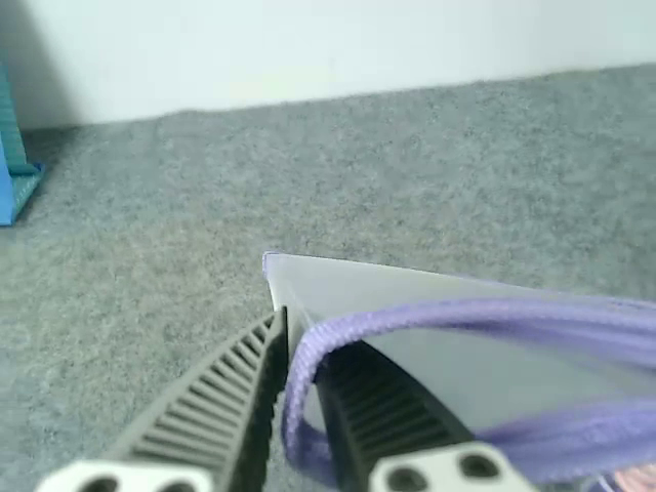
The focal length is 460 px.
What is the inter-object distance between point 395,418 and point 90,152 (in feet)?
1.486

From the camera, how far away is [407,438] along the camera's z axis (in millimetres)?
85

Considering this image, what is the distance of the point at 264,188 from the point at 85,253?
0.503 ft

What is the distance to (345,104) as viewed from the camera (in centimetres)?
49.2

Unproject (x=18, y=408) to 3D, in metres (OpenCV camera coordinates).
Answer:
(-0.190, 0.101, 0.286)

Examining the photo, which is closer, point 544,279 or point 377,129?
point 544,279

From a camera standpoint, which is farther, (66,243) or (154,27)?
(154,27)

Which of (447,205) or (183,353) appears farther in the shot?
(447,205)

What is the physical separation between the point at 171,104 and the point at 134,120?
43 mm

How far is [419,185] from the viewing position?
0.405 m

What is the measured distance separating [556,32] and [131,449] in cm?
53.9

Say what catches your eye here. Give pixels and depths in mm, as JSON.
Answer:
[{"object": "white wall", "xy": [309, 42], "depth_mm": 455}]

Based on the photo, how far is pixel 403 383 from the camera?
0.328 feet

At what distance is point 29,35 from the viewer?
16.32 inches

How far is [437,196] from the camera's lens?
15.53 inches

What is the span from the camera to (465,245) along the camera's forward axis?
14.10 inches

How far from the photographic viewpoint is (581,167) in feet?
1.344

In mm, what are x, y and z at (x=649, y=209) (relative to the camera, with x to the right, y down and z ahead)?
(260, -29, 373)
